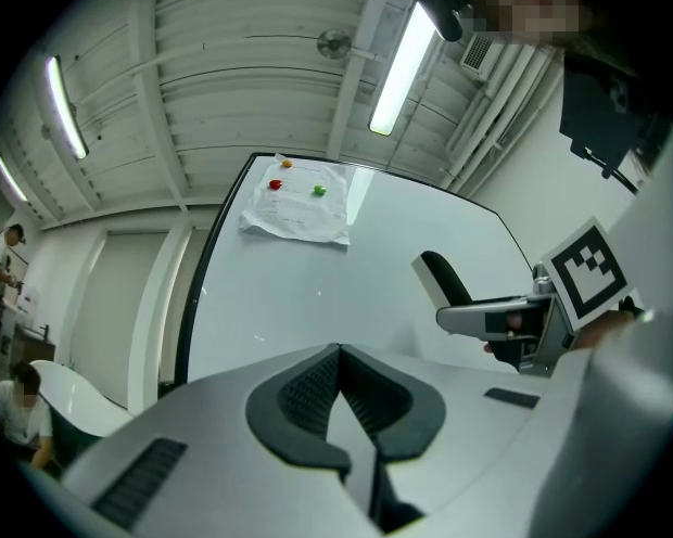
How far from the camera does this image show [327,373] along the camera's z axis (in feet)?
0.290

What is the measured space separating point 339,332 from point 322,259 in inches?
4.70

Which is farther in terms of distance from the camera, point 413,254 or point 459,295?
point 413,254

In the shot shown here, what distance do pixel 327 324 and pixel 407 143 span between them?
2.010 meters

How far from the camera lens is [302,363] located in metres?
0.078

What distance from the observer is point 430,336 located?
0.242m

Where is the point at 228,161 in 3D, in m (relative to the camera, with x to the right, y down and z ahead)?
(-1.142, -1.138, 1.363)

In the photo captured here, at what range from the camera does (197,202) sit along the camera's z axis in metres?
1.510

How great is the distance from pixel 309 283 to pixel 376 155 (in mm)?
1878

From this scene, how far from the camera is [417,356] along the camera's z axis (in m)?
0.221

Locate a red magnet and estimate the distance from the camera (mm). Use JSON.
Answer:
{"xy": [276, 187], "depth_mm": 337}

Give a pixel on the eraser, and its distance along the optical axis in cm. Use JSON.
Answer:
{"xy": [443, 280], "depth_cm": 17.9}

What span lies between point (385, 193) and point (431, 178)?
78.22 inches

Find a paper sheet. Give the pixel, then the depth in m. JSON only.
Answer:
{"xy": [297, 210], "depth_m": 0.316}

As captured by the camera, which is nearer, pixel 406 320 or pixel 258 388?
pixel 258 388

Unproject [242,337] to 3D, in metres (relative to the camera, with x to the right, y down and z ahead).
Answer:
(-0.121, 0.089, 0.186)

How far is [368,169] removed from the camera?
48.3cm

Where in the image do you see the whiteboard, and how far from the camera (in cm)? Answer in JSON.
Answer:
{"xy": [319, 297], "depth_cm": 23.8}

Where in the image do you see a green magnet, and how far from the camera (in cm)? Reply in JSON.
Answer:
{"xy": [319, 191], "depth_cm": 35.4}

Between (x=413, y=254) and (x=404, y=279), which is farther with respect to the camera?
(x=413, y=254)

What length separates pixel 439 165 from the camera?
1611mm

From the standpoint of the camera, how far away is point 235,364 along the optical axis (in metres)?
0.168
